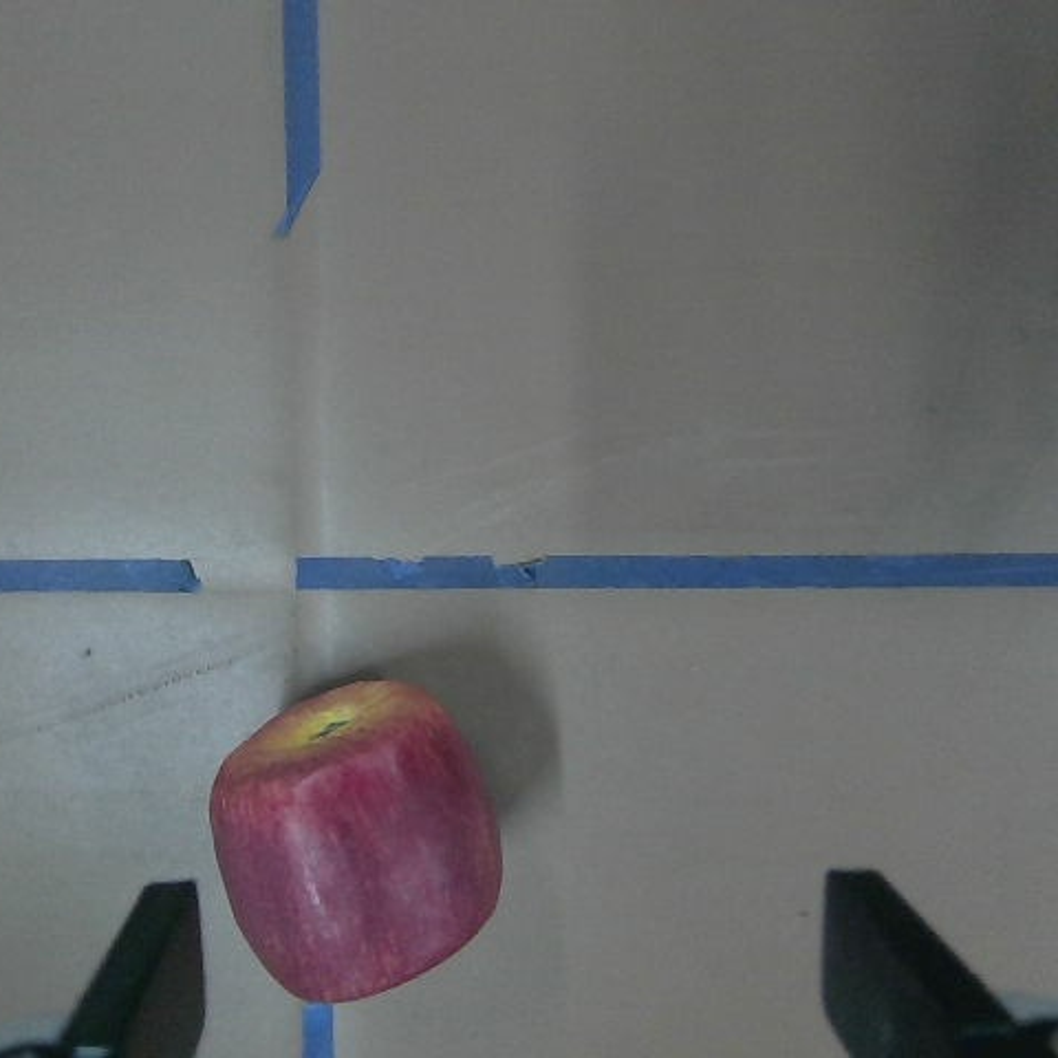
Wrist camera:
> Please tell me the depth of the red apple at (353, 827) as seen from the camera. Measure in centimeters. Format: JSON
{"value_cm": 25.5}
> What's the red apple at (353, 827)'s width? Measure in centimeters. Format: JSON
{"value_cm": 7.2}
